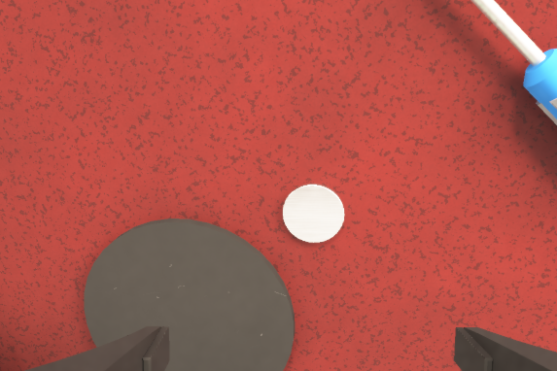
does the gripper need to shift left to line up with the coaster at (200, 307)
yes

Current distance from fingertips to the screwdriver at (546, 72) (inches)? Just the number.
4.1

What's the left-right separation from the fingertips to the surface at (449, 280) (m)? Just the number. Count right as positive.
0.055

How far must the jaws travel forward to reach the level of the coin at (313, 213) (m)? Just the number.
0.047

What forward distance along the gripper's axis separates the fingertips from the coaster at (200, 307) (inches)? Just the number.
2.4

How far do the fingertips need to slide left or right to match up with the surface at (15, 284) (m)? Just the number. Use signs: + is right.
-0.124

